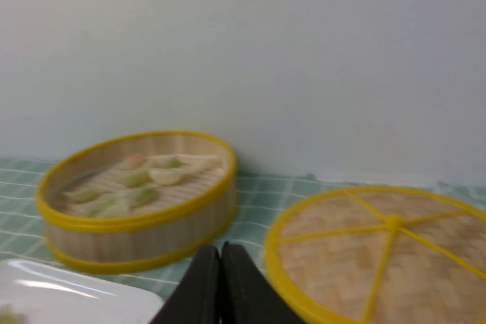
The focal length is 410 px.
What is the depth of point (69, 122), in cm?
69.1
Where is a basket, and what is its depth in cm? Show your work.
Position in the image: (132, 244)
Endpoints: (44, 225), (234, 178)
Size in pixels = sqrt((234 - 44)**2 + (225 - 178)**2) = 196 px
Physical size ~ 22.3 cm
Distance from the camera = focal length * physical size / size in pixels = 410 * 22.3 / 196 = 46.6 cm
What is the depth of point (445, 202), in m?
0.473
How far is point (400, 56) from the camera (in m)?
0.485
